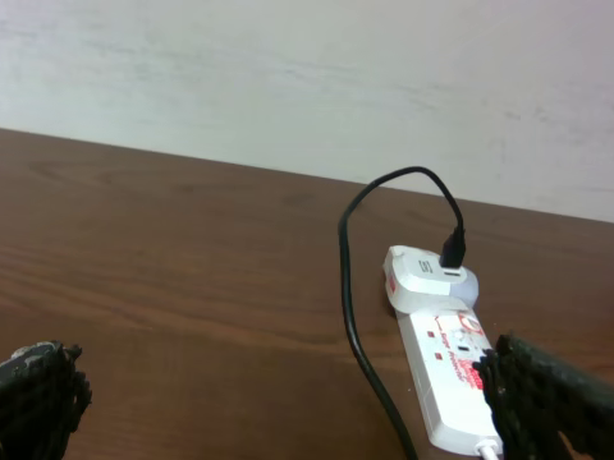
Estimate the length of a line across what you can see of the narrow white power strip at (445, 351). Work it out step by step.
Physical size: about 6.4 cm
Edge pixels: (408, 359), (488, 343)
Size in the image = sqrt((488 - 408)^2 + (359 - 343)^2) = 82 px
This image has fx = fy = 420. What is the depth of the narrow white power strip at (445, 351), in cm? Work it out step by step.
Distance = focal length * physical size / size in the image = 420 * 6.4 / 82 = 32.8 cm
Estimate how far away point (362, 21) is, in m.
0.517
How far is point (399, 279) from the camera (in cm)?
34.9
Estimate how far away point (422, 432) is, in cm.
27.8
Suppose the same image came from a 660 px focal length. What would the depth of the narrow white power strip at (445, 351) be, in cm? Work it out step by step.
Distance = focal length * physical size / size in the image = 660 * 6.4 / 82 = 51.5 cm
